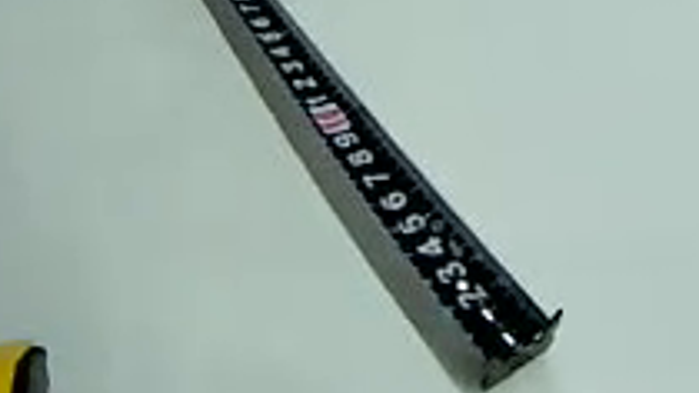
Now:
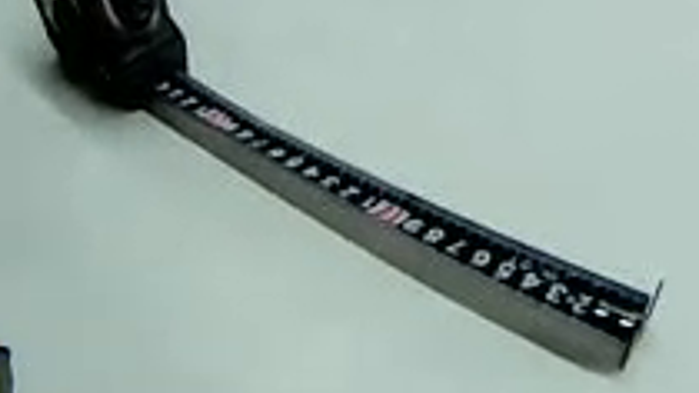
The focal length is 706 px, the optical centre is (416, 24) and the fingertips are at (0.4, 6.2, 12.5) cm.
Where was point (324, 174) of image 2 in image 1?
[292, 57]
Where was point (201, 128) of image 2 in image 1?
out of view
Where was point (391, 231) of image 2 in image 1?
[320, 140]
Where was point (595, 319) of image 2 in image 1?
[476, 322]
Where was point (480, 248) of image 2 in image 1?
[400, 189]
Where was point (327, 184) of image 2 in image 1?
[288, 69]
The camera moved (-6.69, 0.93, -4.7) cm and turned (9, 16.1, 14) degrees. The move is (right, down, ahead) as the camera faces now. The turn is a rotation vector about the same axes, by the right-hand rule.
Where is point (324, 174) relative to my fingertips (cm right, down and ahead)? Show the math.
In image 1: (292, 57)
Lens distortion: small
With the camera's turn undone = (292, 57) rotated by (-9, -16.1, -14) degrees = (95, 237)
Disparity in x = 95 - 324 = -229 px
Pixels from centre = 95 - 416 = -321 px
Depth = (focal length · move right - pixels from centre · move ahead) / disparity = (706 · (-6.69) - (-321) · (-4.7)) / (-229) = (-4723.14 - 1508.7) / (-229) = -6231.84 / (-229) = 27.2 cm
Right of the camera = (x - centre x) · depth / focal length = (324 - 416) · 27.2 / 706 = -3.5 cm
Down from the camera = (y - centre y) · depth / focal length = (174 - 24) · 27.2 / 706 = 5.8 cm
Offset = (right, down, depth) - fingertips = (-3.5, 5.8, 27.2) - (0.4, 6.2, 12.5) = (-3.9, -0.4, 14.7) cm
Is that point where the fingertips would close? no
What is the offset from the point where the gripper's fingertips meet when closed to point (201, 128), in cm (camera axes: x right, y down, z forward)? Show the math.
In image 1: out of view, so can't triangulate
Depth by eye ≈ 29.9 cm
Right of the camera ≈ -9.5 cm
Down from the camera ≈ 4.6 cm
Offset = (right, down, depth) - fingertips = (-9.5, 4.6, 29.9) - (0.4, 6.2, 12.5) = (-9.9, -1.6, 17.4) cm
Is that point where the fingertips would close? no
